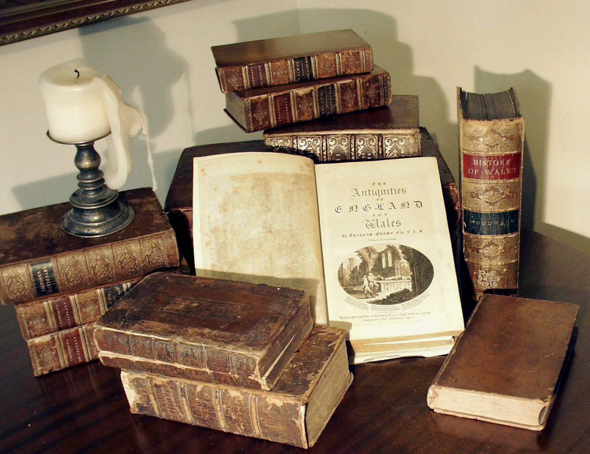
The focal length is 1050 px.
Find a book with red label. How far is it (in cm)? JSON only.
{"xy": [491, 186], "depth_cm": 125.1}
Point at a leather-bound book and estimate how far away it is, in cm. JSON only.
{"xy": [252, 406], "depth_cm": 111.2}
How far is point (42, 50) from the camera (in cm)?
143.8
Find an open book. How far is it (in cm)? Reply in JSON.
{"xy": [337, 244], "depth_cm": 126.2}
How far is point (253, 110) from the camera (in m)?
1.337
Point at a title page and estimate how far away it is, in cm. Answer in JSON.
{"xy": [388, 251], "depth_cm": 125.7}
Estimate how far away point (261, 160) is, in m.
1.285
